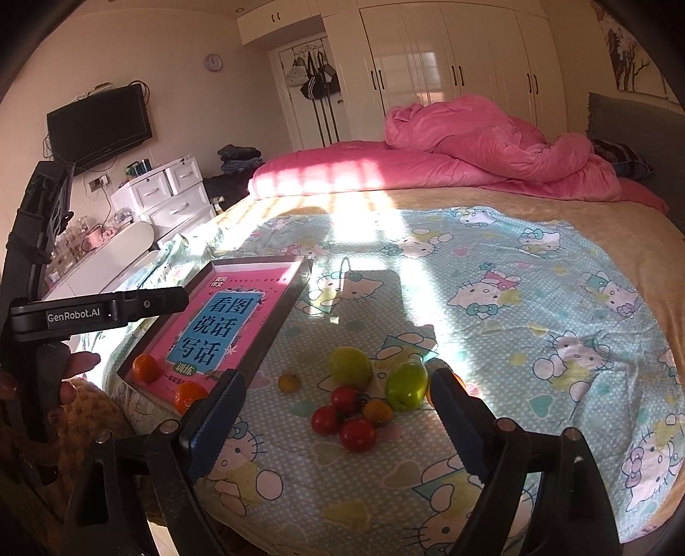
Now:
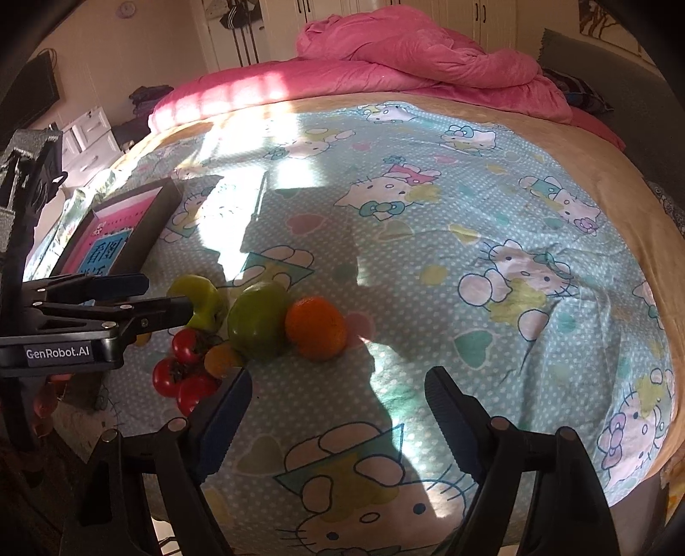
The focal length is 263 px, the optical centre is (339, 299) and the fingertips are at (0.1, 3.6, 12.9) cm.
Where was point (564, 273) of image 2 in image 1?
[605, 353]
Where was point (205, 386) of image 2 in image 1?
[366, 429]
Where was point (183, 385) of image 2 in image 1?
[349, 425]
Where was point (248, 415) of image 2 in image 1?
[393, 447]
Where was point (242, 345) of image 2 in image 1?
[396, 401]
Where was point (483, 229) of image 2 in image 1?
[550, 324]
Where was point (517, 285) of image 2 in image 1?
[571, 364]
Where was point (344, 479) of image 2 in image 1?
[461, 487]
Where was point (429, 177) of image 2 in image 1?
[513, 282]
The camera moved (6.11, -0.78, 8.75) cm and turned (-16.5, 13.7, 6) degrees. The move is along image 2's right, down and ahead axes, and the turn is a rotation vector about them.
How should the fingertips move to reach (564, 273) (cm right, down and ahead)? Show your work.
Match in image 1: (605, 353)
Lens distortion: too large to triangulate
Depth by eye: about 17.3 cm
Right of the camera: about 20.5 cm
Down from the camera: about -2.3 cm
From the fingertips = (right, down, depth) - fingertips = (20.5, -2.3, 17.3) - (0.1, 3.6, 12.9) = (20.4, -5.9, 4.4) cm
Between the fingers? no
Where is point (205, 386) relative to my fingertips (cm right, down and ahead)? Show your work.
Match in image 1: (366, 429)
Lens distortion: too large to triangulate
Depth by eye: about 13.6 cm
Right of the camera: about -8.0 cm
Down from the camera: about 5.2 cm
From the fingertips = (right, down, depth) - fingertips = (-8.0, 5.2, 13.6) - (0.1, 3.6, 12.9) = (-8.1, 1.6, 0.7) cm
Between the fingers? no
